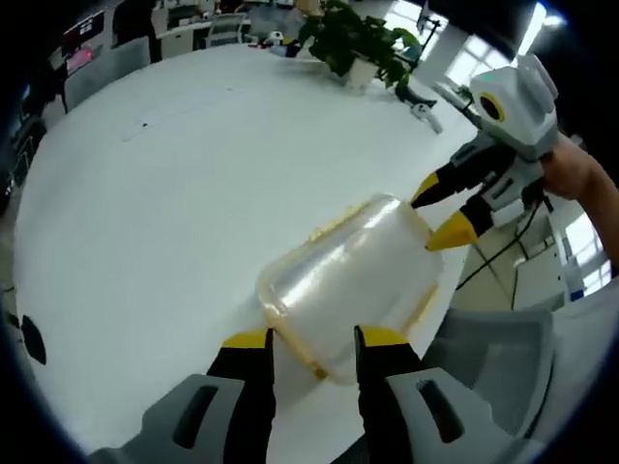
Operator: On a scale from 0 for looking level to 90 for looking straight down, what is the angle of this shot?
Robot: 59°
